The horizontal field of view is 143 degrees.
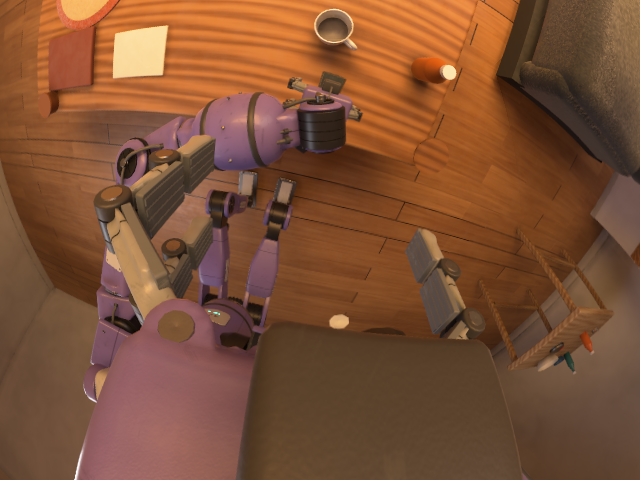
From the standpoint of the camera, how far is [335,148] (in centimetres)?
35.5

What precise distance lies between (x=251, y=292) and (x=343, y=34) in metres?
0.880

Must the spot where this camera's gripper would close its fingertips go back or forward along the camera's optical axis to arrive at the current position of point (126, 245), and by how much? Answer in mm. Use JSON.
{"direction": "back", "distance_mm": 96}

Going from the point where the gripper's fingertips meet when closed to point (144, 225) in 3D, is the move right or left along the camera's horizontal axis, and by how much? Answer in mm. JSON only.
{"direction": "left", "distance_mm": 61}

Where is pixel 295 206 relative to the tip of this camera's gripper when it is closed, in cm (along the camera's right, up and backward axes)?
(-13.1, 16.9, -123.2)

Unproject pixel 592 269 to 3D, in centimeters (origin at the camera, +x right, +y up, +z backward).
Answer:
(267.3, -28.9, -147.7)

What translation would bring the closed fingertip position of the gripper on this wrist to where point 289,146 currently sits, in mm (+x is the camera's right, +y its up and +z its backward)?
(-42, 121, -199)

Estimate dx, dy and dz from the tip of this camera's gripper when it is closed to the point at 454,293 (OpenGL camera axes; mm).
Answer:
(70, -41, 39)

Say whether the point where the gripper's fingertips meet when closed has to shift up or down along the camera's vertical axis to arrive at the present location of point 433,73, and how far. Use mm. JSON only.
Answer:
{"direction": "up", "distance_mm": 365}

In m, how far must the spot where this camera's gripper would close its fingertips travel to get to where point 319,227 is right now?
1.318

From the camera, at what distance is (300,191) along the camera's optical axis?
1.327 m

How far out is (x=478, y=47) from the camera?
79.2 cm

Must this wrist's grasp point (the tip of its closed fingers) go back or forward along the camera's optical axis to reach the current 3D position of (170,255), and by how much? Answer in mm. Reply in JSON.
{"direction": "back", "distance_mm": 32}

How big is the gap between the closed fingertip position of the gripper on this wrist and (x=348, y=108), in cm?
34.1

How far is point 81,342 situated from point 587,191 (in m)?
5.112

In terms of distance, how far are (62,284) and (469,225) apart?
171.83 inches

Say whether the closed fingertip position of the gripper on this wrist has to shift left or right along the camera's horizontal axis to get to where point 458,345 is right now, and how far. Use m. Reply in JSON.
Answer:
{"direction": "right", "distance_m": 0.020}

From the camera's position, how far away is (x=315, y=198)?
1.352 metres

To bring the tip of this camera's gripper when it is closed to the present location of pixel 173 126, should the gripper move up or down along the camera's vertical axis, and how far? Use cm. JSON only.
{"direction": "up", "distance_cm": 17.1}

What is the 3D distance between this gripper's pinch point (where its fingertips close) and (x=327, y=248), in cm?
141.6
